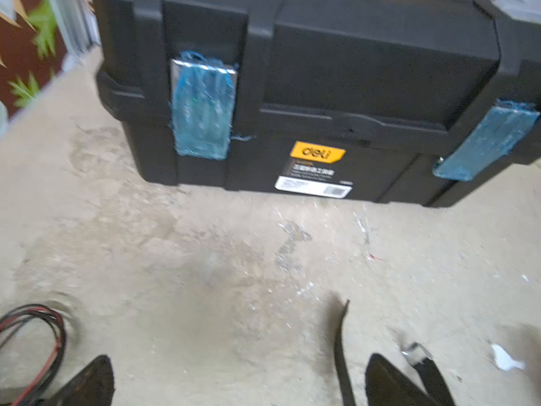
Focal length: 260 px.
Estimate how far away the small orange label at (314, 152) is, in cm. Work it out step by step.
Actual size ≈ 5.1 cm
Edge pixels: (293, 149), (342, 157)
Apparent size = √((342 − 293)² + (157 − 149)²) = 50 px
Depth = focal length × actual size ÷ apparent size = 260 × 5.1 ÷ 50 = 26.5 cm
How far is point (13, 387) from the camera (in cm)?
18.6
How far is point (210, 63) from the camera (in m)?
0.181
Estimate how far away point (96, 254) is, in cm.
24.7
